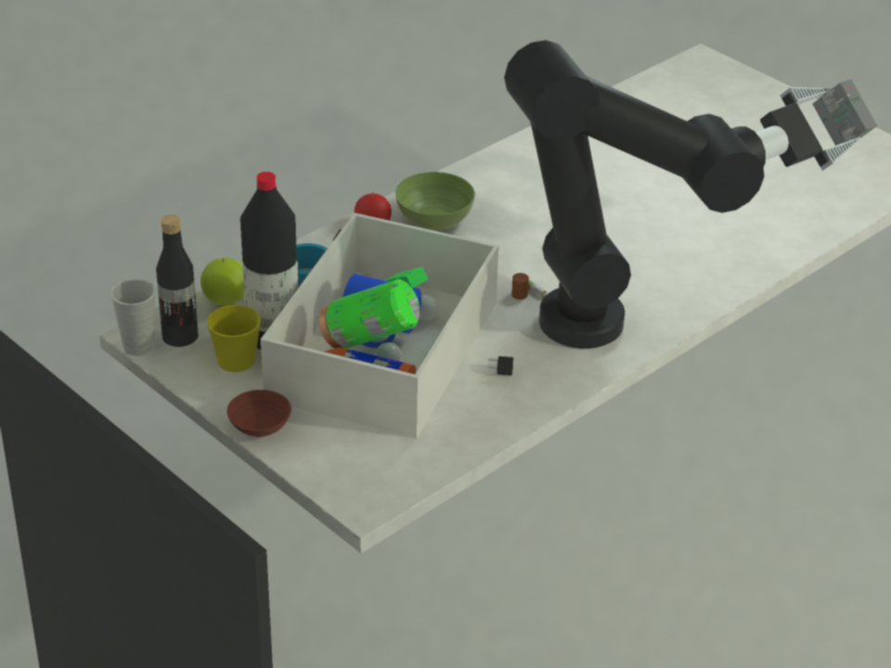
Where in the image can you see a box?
[844, 113]

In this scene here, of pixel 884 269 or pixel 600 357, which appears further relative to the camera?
pixel 884 269

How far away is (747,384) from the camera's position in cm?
426.9

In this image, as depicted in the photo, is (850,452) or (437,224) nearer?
(437,224)

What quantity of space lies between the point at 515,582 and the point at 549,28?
7.701ft

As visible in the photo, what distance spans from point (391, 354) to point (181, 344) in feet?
1.16

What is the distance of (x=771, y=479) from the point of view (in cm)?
401.2

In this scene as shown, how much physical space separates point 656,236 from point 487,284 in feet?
1.35

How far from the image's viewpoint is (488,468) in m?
2.87

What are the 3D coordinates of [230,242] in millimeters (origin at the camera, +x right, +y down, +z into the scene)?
(-539, -229, 4679)

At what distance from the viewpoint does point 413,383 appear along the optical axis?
111.47 inches

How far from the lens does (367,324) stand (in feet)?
9.57

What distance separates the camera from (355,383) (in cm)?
287.4

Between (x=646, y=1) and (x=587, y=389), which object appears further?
(x=646, y=1)

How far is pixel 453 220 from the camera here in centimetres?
330.5

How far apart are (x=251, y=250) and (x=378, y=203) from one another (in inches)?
16.52

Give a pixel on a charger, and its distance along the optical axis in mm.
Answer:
(501, 365), 3006 mm

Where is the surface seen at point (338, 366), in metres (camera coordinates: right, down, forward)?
(-0.165, 0.049, 2.865)

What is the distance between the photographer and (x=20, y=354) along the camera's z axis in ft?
9.44
